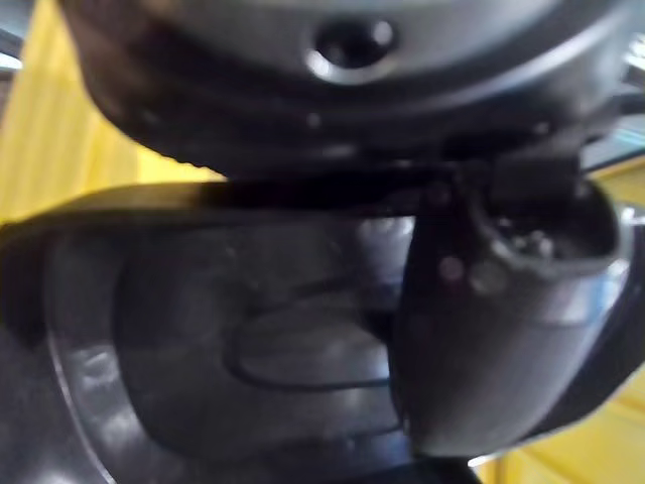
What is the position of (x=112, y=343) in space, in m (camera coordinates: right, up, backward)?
(-0.057, -0.022, -0.078)

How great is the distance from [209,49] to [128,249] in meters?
0.06

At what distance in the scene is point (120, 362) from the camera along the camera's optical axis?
7.9 cm

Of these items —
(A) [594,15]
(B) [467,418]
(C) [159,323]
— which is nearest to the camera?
(A) [594,15]

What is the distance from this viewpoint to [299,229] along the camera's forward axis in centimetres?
7.3

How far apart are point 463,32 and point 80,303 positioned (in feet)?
0.30

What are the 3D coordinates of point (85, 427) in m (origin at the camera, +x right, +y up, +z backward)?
(-0.061, -0.041, -0.073)

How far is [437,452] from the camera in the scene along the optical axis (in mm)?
66

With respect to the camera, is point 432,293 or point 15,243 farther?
point 15,243

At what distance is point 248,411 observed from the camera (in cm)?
8.4

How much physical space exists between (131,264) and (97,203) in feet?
0.07

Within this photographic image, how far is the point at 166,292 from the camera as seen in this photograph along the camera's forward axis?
7.6cm

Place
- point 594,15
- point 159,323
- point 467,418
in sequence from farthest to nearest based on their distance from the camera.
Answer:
point 159,323 → point 467,418 → point 594,15

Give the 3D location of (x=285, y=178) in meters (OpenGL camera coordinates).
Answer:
(-0.009, 0.014, -0.055)

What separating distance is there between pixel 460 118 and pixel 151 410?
0.10 metres

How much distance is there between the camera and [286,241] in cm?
7.5

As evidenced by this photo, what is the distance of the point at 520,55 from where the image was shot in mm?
36

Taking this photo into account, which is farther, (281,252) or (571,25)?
(281,252)

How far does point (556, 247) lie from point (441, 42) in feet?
0.10

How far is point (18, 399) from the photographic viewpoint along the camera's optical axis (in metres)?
0.06

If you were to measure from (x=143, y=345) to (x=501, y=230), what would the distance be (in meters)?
0.09

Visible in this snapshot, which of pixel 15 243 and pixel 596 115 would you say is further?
pixel 15 243

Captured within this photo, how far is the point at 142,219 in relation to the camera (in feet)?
0.19
